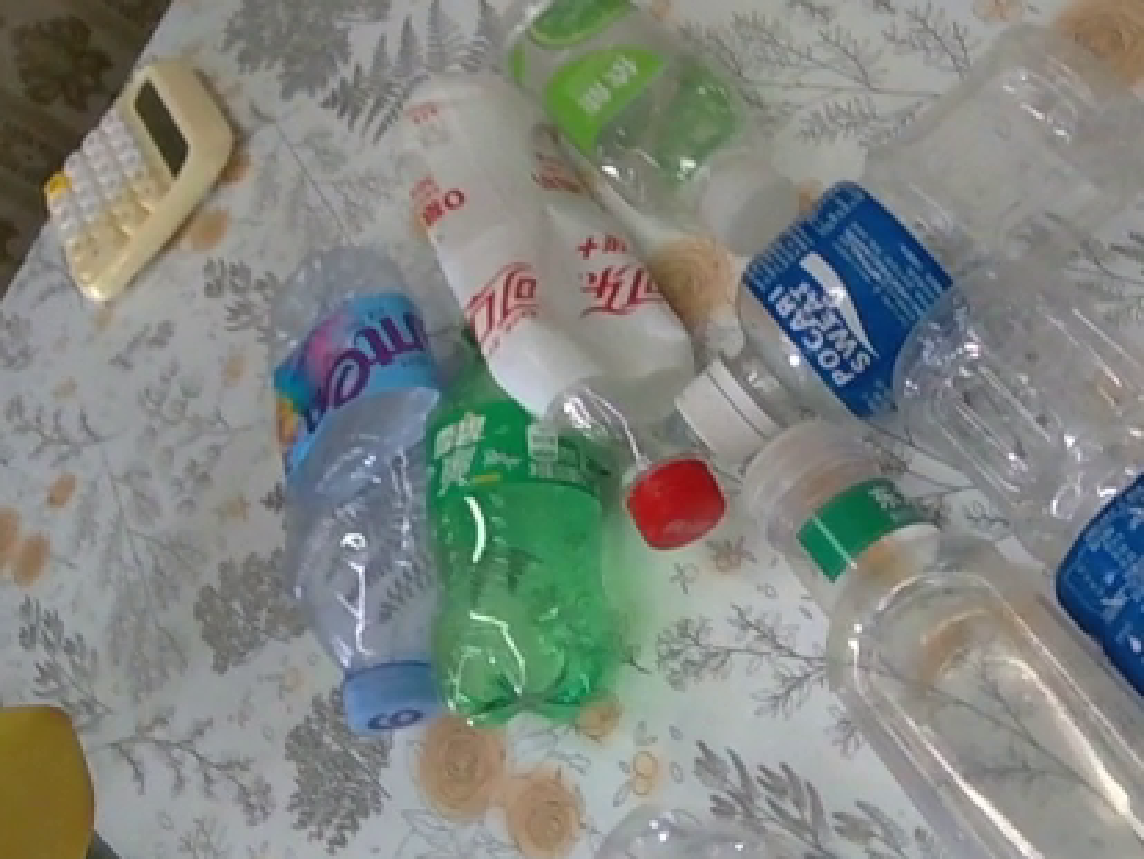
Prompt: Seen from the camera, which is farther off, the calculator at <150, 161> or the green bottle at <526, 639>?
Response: calculator

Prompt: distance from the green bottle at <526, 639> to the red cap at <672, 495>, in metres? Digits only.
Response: 0.064

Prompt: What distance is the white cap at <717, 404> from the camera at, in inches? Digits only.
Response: 13.3

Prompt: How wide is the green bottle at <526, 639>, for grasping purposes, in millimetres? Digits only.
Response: 59

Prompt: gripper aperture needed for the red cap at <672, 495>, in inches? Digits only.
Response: 1.1

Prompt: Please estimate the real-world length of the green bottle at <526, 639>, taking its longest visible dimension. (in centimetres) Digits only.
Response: 9.8

